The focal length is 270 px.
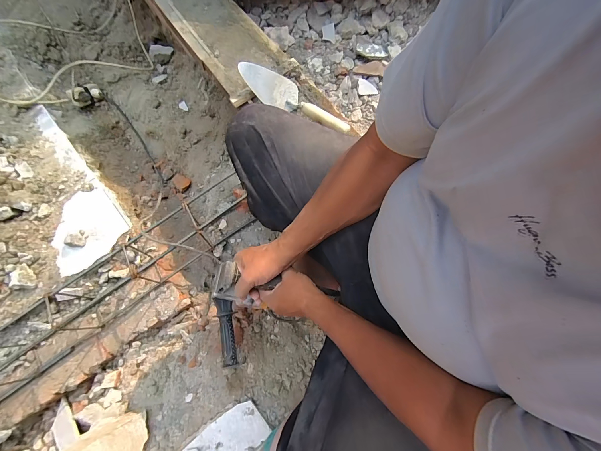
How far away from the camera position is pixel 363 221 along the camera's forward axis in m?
0.453

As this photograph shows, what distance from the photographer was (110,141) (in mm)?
1059

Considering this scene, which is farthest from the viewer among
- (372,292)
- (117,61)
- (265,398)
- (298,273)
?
(117,61)

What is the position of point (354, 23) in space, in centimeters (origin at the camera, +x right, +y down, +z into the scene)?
(19.1, -70.8, 96.2)

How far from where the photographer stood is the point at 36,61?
107.1cm

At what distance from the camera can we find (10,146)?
0.878 metres

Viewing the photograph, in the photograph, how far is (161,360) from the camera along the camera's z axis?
2.693ft

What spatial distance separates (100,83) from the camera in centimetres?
105.8

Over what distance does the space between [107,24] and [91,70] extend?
0.282m

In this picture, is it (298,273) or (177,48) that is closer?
(298,273)

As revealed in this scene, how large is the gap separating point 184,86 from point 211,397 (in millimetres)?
1036

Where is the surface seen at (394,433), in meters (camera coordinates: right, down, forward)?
(0.116, 0.255, 0.337)

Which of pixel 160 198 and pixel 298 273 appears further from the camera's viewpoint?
pixel 160 198

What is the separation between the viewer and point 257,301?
20.93 inches

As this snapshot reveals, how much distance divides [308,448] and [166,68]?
129.8 centimetres

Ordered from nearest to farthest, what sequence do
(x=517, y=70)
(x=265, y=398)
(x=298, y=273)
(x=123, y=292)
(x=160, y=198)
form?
(x=517, y=70) → (x=298, y=273) → (x=265, y=398) → (x=123, y=292) → (x=160, y=198)

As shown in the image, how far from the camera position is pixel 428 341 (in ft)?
0.979

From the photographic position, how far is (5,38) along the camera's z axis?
1048 mm

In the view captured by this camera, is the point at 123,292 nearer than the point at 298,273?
No

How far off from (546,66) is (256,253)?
0.424m

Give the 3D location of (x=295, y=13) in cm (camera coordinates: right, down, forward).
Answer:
(-1.9, -75.9, 98.2)

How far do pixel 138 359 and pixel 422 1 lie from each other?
1513 millimetres

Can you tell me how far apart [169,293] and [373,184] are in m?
0.723
